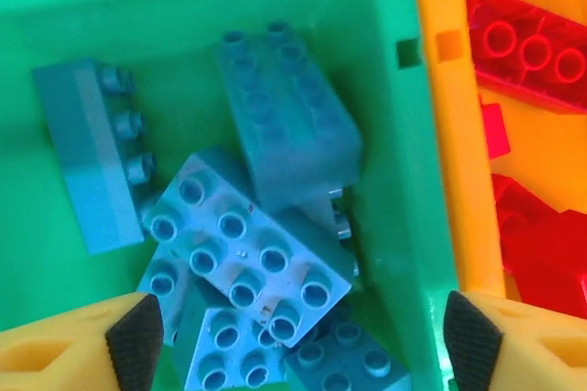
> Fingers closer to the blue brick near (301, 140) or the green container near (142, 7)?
the blue brick
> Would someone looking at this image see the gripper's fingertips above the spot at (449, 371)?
yes
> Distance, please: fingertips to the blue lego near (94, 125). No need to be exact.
4 inches
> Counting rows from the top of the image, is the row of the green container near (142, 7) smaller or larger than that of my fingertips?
smaller
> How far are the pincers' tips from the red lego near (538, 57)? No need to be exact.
5 inches
